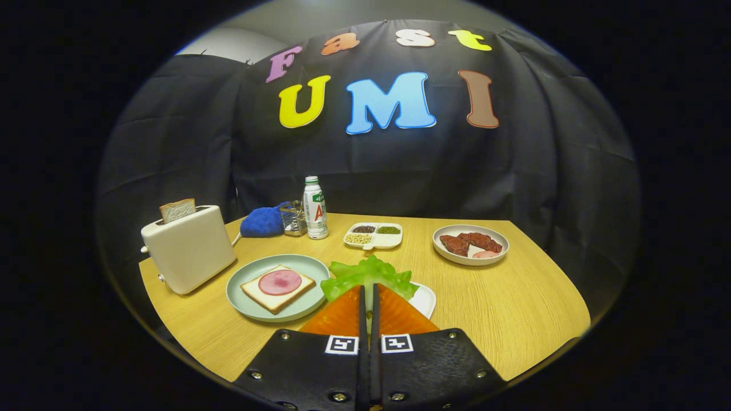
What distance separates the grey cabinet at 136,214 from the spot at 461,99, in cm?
not in frame

At which pixel can you see a round pink meat slice, and how far away, in cm?
280,282, 28.8 cm

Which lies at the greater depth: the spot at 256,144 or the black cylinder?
can't see any black cylinder

Can you tell if the pale green plate is more than 50 cm away from the camera? (yes/no)
no

